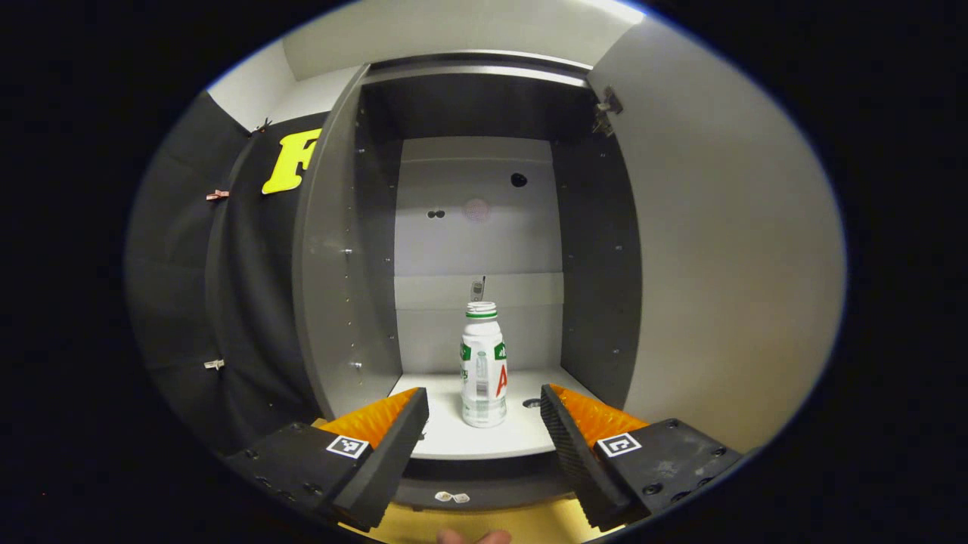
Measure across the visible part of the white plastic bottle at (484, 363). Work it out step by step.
True span ≈ 5.9 cm
Opposite edges: (460, 363), (507, 363)
Apparent span = 507 - 460 = 47 px
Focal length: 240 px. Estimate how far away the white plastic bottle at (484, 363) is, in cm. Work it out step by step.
Depth = focal length * true span / apparent span = 240 * 5.9 / 47 = 30.1 cm
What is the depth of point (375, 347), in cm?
35.8
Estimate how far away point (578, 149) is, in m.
0.379
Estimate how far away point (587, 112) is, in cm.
29.9
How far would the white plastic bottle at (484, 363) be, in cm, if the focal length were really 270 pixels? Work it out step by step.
Depth = focal length * true span / apparent span = 270 * 5.9 / 47 = 33.9 cm
